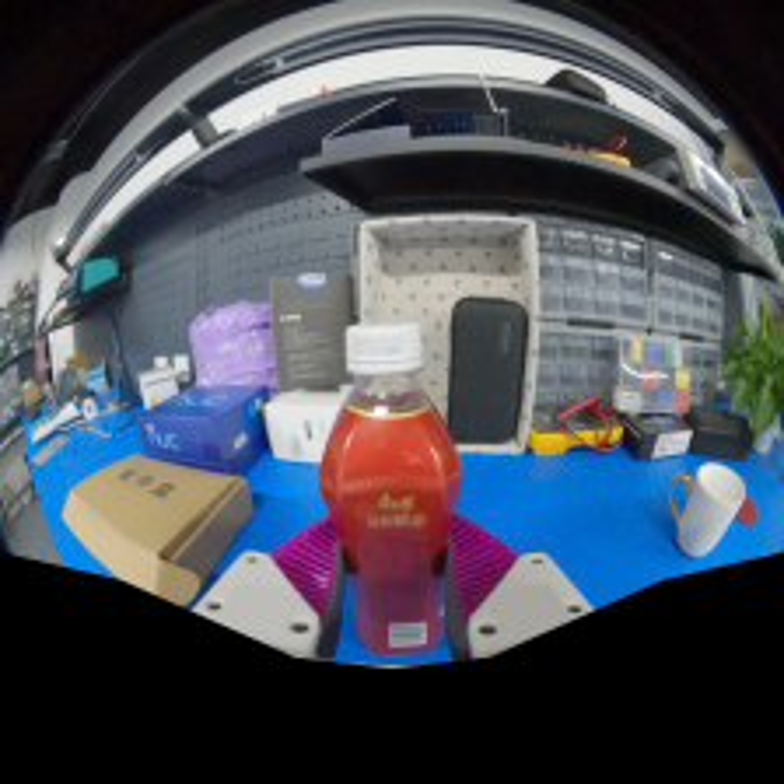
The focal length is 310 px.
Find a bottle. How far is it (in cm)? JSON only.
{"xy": [390, 477], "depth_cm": 9.5}
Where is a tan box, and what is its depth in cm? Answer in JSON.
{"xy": [159, 526], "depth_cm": 19.6}
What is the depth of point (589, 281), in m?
0.427
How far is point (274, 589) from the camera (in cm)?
7.4
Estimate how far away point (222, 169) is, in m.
0.572
